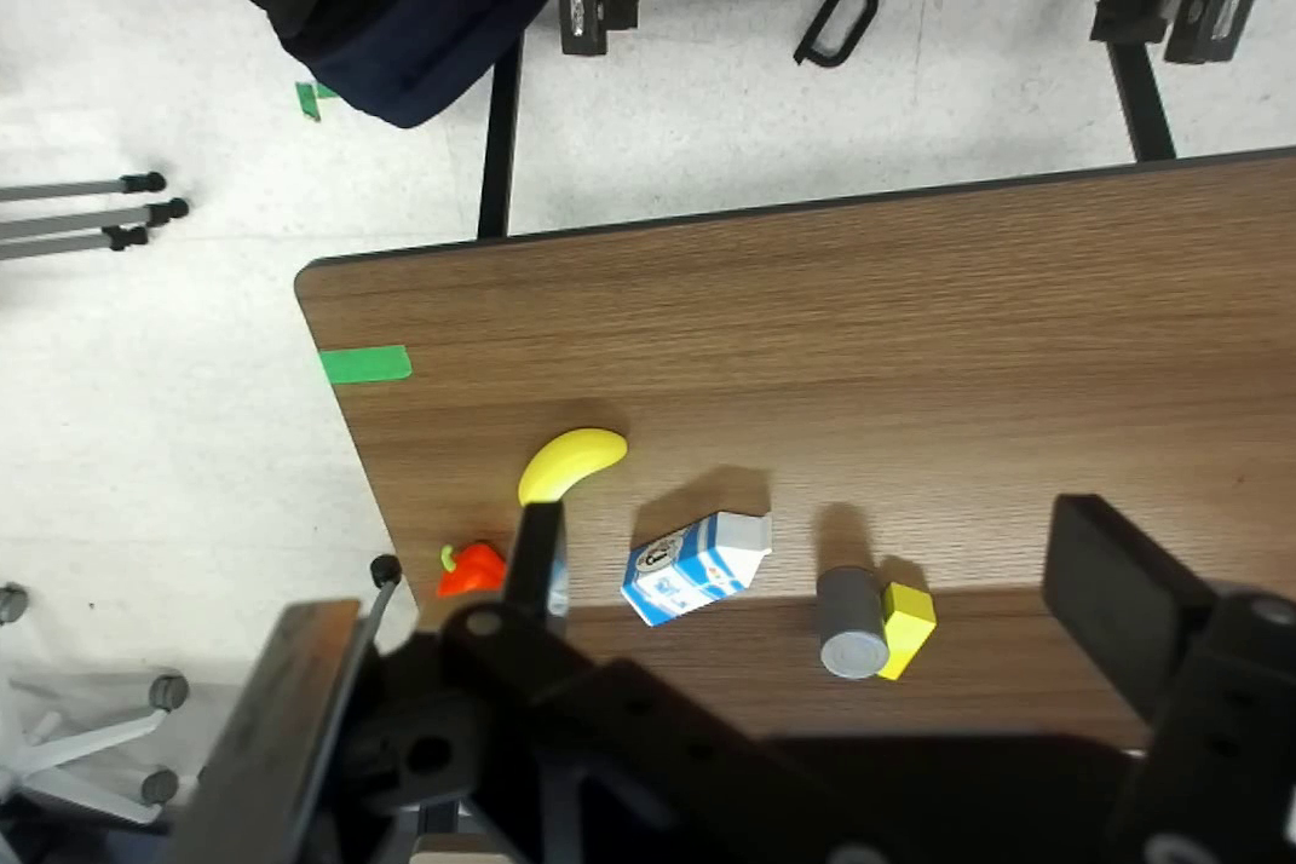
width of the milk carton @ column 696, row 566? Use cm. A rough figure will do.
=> 5cm.
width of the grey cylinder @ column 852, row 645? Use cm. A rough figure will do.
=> 4cm.
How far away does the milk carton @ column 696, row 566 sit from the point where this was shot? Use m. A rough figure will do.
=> 0.58m.
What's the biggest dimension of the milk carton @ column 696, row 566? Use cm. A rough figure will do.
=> 11cm.
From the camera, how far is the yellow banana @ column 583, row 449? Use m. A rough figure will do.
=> 0.56m.
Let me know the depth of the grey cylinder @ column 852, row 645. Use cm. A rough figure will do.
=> 57cm.
